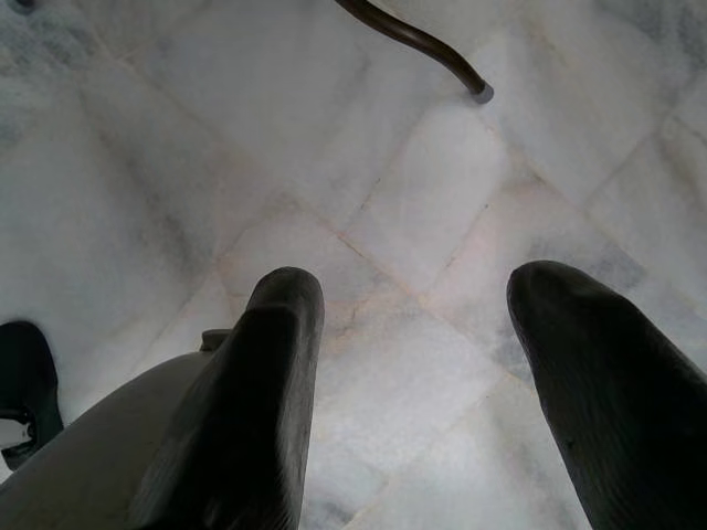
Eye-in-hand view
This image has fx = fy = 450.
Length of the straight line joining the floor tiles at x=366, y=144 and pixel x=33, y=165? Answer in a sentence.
The 3D distance between the floor tiles at x=366, y=144 and pixel x=33, y=165 comes to 44.0 centimeters.
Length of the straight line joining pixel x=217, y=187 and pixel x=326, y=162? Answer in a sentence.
The 3D distance between pixel x=217, y=187 and pixel x=326, y=162 comes to 15.1 centimeters.
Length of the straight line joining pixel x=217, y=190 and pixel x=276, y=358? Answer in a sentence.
The 3D distance between pixel x=217, y=190 and pixel x=276, y=358 comes to 57.1 centimeters.
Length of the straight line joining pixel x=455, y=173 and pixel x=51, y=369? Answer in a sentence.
The 3D distance between pixel x=455, y=173 and pixel x=51, y=369 comes to 60.6 centimeters.
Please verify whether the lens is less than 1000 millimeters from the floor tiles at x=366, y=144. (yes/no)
yes
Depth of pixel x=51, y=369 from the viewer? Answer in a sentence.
The estimated depth of pixel x=51, y=369 from the camera is 58.2 centimeters.
